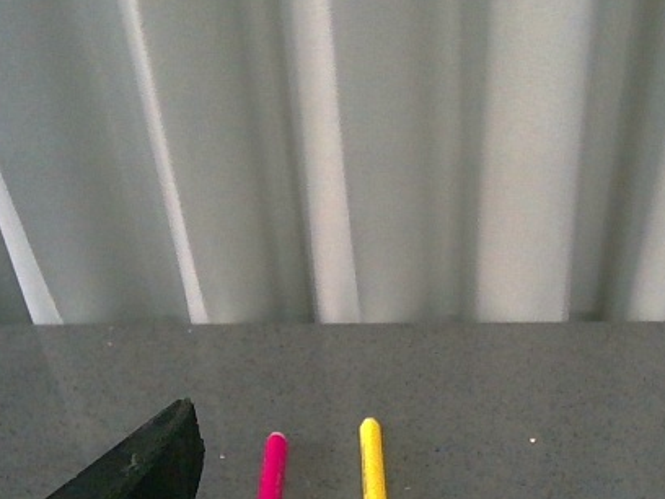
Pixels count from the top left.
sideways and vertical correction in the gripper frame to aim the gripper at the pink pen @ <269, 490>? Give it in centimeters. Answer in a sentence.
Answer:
To line the gripper up with the pink pen @ <269, 490> in its own frame, it should move 10.1 cm left and 28.3 cm down.
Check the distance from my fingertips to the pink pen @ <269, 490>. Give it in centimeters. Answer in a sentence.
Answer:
From the fingertips, the distance to the pink pen @ <269, 490> comes to 38.4 cm.
